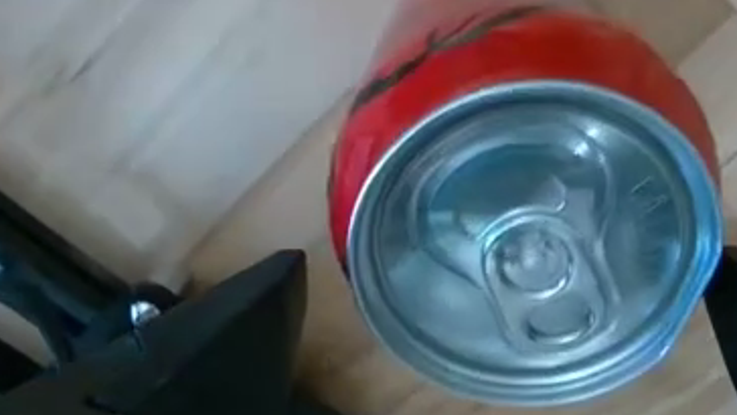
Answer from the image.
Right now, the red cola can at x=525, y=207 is 2.0cm from the gripper tips.
